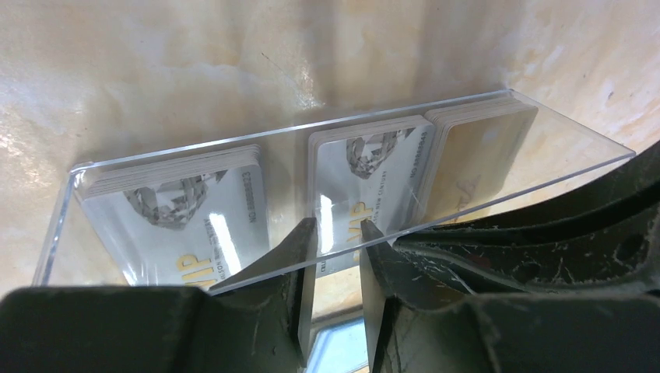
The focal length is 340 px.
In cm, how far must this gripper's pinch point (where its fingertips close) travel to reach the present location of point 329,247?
2.6

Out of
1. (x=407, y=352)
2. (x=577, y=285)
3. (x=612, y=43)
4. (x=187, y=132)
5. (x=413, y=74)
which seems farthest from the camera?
(x=612, y=43)

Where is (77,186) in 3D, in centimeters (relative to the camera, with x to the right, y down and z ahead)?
(-8.5, 0.0, 10.9)

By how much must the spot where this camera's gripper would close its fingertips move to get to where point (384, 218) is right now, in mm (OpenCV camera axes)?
(25, -3, 21)

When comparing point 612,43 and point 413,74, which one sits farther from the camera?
point 612,43

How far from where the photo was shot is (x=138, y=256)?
0.393 feet

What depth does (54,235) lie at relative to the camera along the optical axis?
4.61 inches

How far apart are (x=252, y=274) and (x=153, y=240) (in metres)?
0.06

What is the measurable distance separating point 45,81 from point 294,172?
84mm

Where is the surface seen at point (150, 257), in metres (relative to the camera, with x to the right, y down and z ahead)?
(-0.068, 0.026, 0.123)

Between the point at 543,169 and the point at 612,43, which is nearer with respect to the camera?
the point at 612,43

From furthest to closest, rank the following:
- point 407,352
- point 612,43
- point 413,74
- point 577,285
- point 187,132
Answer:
point 612,43, point 413,74, point 187,132, point 577,285, point 407,352

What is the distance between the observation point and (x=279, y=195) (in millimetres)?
148

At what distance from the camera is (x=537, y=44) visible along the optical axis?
0.16 m

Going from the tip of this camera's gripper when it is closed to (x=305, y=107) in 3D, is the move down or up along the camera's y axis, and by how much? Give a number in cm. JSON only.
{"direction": "up", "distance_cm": 4.9}

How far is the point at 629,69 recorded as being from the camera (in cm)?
20.6

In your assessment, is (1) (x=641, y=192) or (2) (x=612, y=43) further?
(2) (x=612, y=43)

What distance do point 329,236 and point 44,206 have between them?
4.32 inches

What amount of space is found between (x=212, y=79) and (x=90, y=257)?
8.6 centimetres

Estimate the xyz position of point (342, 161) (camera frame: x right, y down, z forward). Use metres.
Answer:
(0.003, -0.010, 0.136)

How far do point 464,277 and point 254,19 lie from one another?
0.403 feet

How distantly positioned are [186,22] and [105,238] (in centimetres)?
7.4

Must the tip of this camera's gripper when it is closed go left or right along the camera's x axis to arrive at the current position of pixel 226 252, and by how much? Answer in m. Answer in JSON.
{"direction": "left", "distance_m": 0.045}

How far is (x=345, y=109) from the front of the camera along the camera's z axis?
0.445ft

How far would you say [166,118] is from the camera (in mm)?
108

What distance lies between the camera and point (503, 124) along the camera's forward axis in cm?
15.5

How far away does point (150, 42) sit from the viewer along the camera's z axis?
94 millimetres
